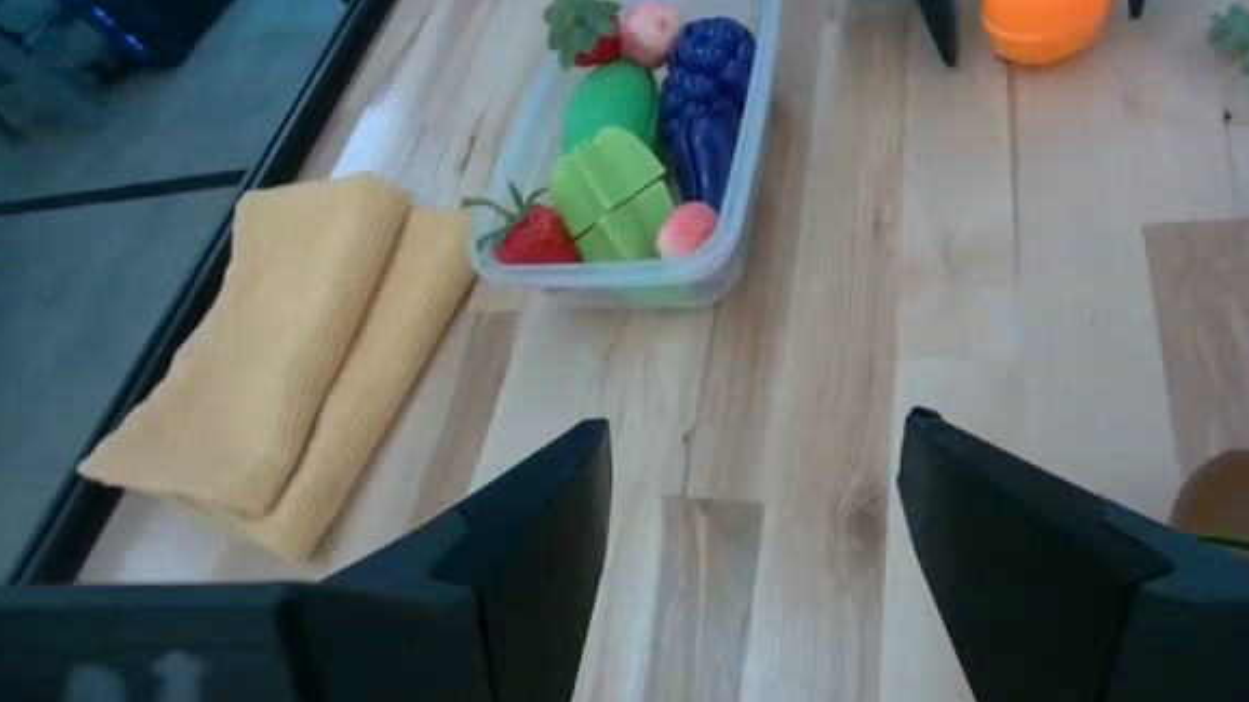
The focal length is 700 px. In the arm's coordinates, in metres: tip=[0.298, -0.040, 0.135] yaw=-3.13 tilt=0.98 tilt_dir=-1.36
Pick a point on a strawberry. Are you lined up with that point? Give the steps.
Strawberry: pixel (532, 240)
Where the gripper would land if lowered straight down: (852, 630)
Error right in the picture ≈ -0.102 m
Error up in the picture ≈ 0.143 m
Picture right, in the arm's axes = (cos(yaw), sin(yaw)) = (cos(-3.13), sin(-3.13)) = (-1.000, -0.012)
Picture up, in the arm's axes = (-sin(yaw), cos(yaw)) = (0.012, -1.000)
Move = error right × picture right + error up × picture up = -0.102 × (-1.000, -0.012) + 0.143 × (0.012, -1.000) = (0.104, -0.142) m
Goal = tip + move = (0.298, -0.040) + (0.104, -0.142) = (0.402, -0.182) m
Length of the move = √(0.104² + (-0.142)²) = 0.176 m
Lined up (within 0.02 m)? 0.176 ≥ 0.02, so no
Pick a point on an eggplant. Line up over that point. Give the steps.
Eggplant: pixel (705, 143)
Where the gripper would land if lowered straight down: (852, 630)
Error right in the picture ≈ -0.032 m
Error up in the picture ≈ 0.190 m
Picture right, in the arm's axes = (cos(yaw), sin(yaw)) = (cos(-3.13), sin(-3.13)) = (-1.000, -0.012)
Picture up, in the arm's axes = (-sin(yaw), cos(yaw)) = (0.012, -1.000)
Move = error right × picture right + error up × picture up = -0.032 × (-1.000, -0.012) + 0.190 × (0.012, -1.000) = (0.034, -0.190) m
Goal = tip + move = (0.298, -0.040) + (0.034, -0.190) = (0.332, -0.230) m
Length of the move = √(0.034² + (-0.190)²) = 0.193 m
Lined up before the move (within 0.02 m)? 0.193 ≥ 0.02, so no
